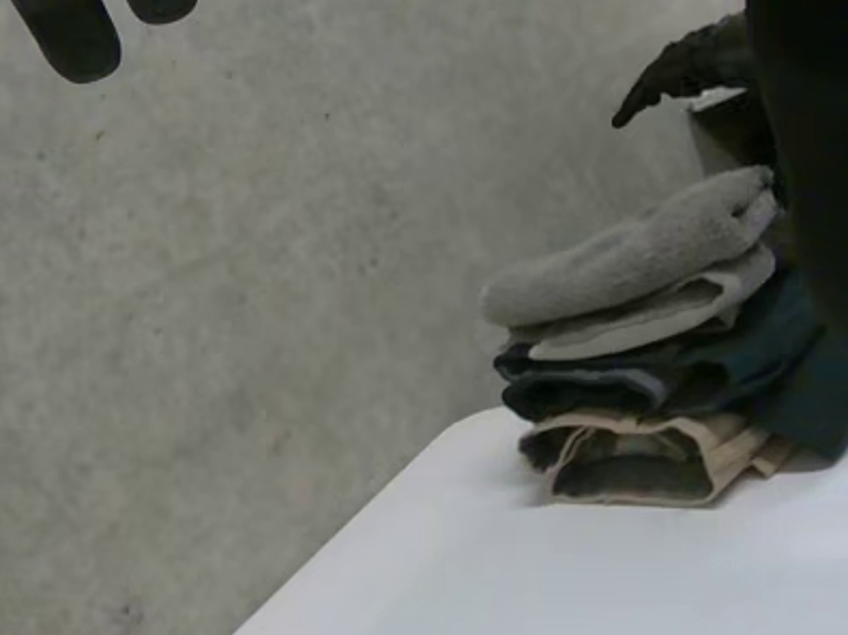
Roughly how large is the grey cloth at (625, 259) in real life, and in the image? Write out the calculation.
Real size ≈ 22.0 cm
Edges: (488, 319), (772, 196)
Size in the image = √((772 - 488)² + (319 - 196)²) = 309 px
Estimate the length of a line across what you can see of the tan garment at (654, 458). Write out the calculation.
Real size ≈ 18.1 cm
Edges: (526, 457), (784, 461)
Size in the image = √((784 - 526)² + (461 - 457)²) = 258 px
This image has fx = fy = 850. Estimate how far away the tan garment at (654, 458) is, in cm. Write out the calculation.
Distance from the camera = focal length × real size / size in the image = 850 × 18.1 / 258 = 59.6 cm
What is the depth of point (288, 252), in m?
0.894
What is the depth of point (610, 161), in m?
1.426
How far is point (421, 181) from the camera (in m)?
1.074
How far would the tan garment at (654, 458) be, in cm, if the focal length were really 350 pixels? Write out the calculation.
Distance from the camera = focal length × real size / size in the image = 350 × 18.1 / 258 = 24.6 cm
